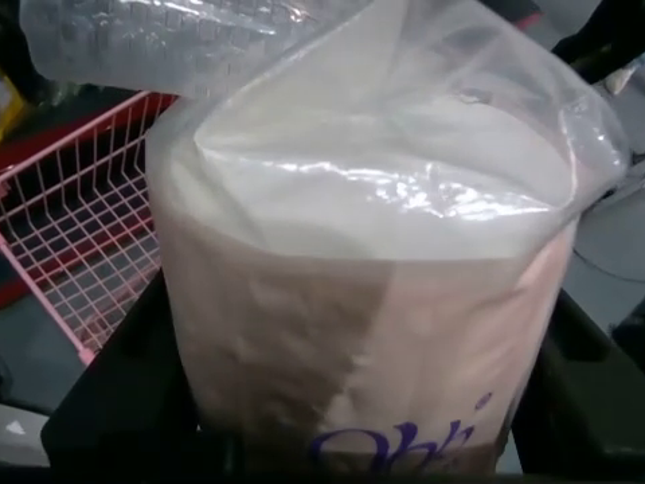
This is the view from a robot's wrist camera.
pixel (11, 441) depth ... 80 cm
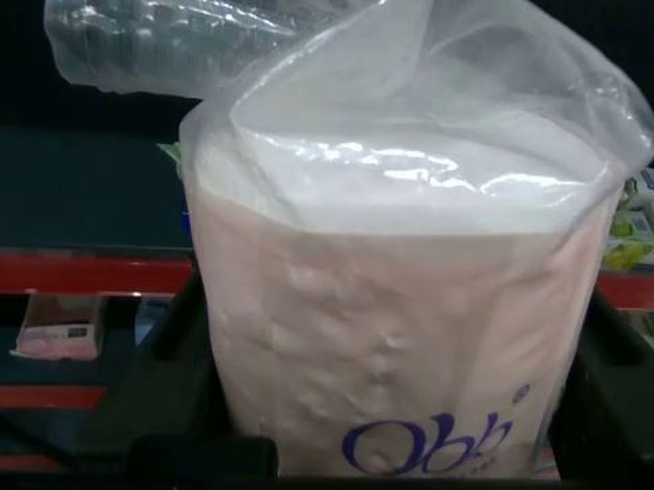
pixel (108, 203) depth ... 40 cm
